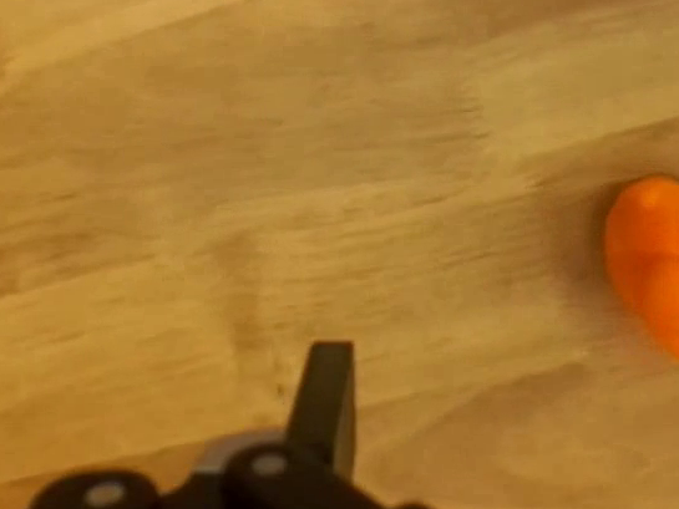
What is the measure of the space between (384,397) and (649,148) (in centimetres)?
13.4

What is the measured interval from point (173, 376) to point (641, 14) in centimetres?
21.8

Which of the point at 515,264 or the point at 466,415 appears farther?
the point at 466,415

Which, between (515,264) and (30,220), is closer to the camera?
(515,264)

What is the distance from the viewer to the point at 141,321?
1.181 ft

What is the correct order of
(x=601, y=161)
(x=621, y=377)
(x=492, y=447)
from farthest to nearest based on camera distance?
(x=492, y=447), (x=621, y=377), (x=601, y=161)

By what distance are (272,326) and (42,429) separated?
114mm

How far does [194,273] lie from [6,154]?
3.19 inches

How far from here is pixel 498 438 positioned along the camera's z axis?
338 millimetres

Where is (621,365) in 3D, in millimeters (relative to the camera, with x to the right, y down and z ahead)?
(101, 40, 318)

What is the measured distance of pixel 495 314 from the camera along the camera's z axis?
324mm

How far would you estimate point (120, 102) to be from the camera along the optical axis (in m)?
0.334

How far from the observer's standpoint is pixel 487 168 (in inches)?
12.12

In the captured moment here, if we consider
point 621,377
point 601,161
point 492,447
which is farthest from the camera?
point 492,447

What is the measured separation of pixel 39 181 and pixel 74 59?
4.9 centimetres

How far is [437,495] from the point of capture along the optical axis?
0.353 metres

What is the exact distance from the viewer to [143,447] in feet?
1.243

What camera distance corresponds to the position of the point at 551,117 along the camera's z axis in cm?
29.7

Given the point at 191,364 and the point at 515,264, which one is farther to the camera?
the point at 191,364

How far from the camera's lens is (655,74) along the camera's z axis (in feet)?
0.935

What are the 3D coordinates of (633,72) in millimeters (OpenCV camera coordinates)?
(94, -58, 286)

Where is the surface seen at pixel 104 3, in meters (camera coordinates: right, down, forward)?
(-0.079, -0.086, 0.324)

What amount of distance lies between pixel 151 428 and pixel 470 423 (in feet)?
0.425
